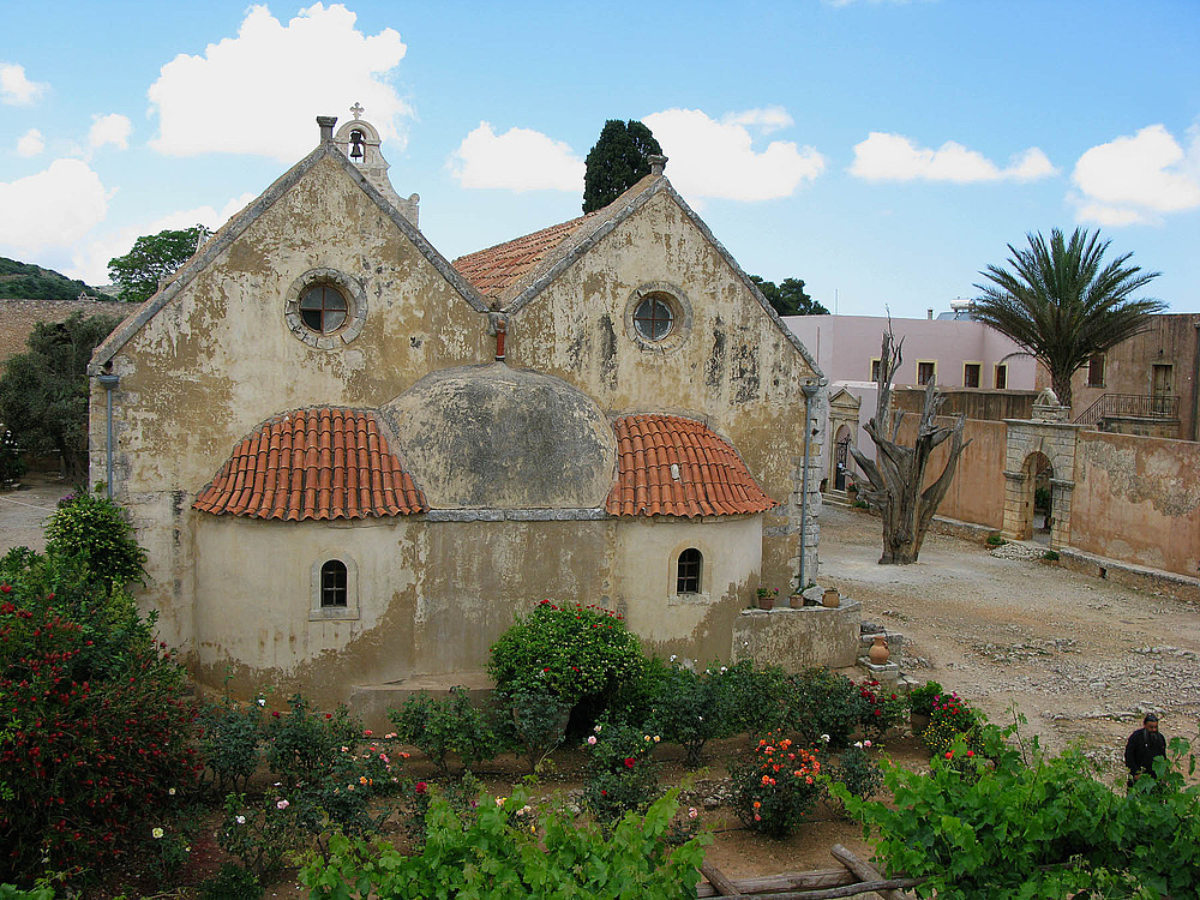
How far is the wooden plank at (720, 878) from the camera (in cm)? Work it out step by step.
Opposite edges: (703, 861), (738, 896)
Real size ≈ 42.1 cm
Size in the image = √((738 - 703)² + (896 - 861)²) = 49 px
Focal length ≈ 940 px
Distance = focal length · real size / size in the image = 940 · 42.1 / 49 = 807.6 cm
